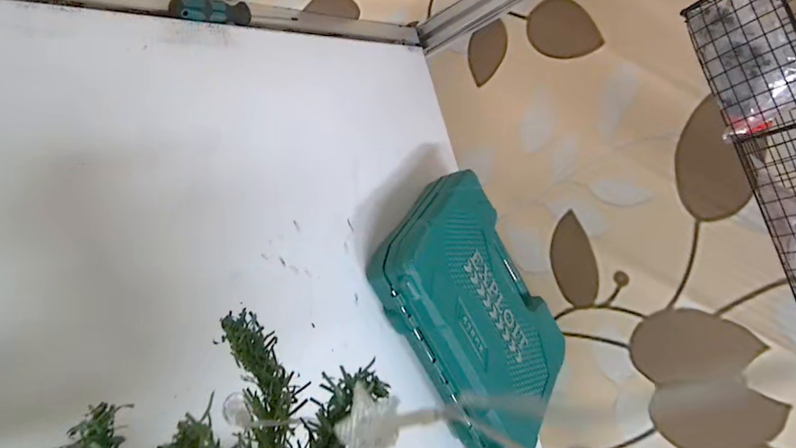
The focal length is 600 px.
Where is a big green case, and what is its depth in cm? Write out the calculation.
Position in the image: (484, 336)
Opposite edges: (412, 210), (537, 439)
Size in the image = √((537 - 412)² + (439 - 210)²) = 261 px
Real size ≈ 25.3 cm
Depth = focal length · real size / size in the image = 600 · 25.3 / 261 = 58.2 cm
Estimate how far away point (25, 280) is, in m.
0.383
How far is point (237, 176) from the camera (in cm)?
52.5
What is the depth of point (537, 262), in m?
0.780
